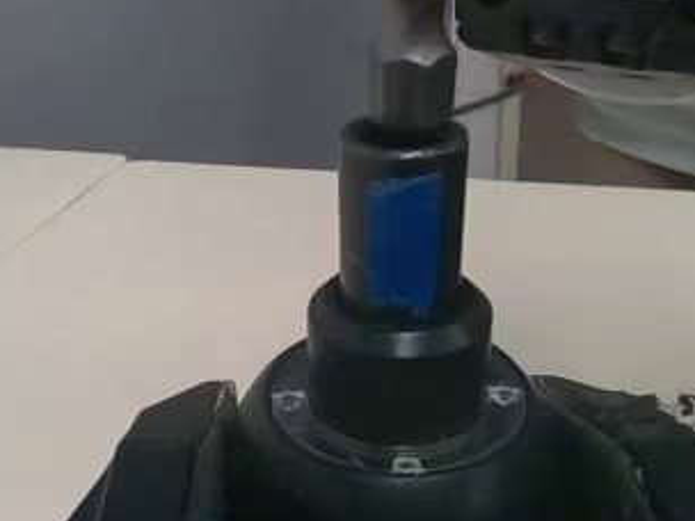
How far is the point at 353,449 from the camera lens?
77 mm

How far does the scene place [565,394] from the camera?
0.090 metres

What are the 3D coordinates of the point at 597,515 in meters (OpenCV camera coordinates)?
(0.022, 0.022, 0.078)

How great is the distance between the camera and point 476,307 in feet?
0.257

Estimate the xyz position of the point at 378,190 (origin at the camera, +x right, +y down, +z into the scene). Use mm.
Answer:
(2, -5, 72)

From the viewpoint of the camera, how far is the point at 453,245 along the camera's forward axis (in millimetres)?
75

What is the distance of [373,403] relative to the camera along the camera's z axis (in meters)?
0.075

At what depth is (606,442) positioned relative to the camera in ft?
0.258

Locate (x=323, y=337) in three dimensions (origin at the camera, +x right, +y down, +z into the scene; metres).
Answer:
(-0.002, 0.007, 0.077)

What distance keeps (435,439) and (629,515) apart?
0.017m

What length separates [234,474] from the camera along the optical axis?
81 millimetres

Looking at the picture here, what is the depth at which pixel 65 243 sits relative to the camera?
0.456 meters

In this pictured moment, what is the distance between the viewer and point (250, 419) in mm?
83

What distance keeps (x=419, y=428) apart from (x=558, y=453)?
15 millimetres
